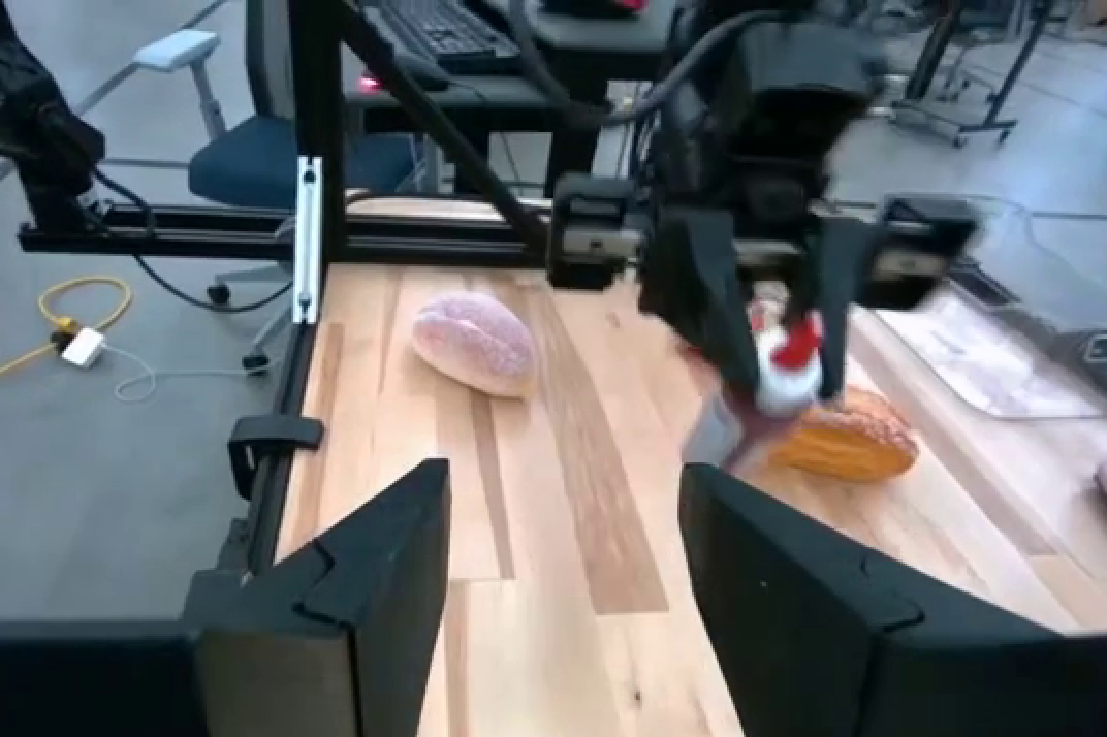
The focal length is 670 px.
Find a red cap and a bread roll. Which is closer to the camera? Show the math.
Red cap: pixel (800, 347), depth ≈ 25.0 cm
Bread roll: pixel (473, 341), depth ≈ 51.0 cm
Depths: 25.0 < 51.0
Closer to the camera: red cap
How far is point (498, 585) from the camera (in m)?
0.397
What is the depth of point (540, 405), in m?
0.533
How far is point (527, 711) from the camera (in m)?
0.340
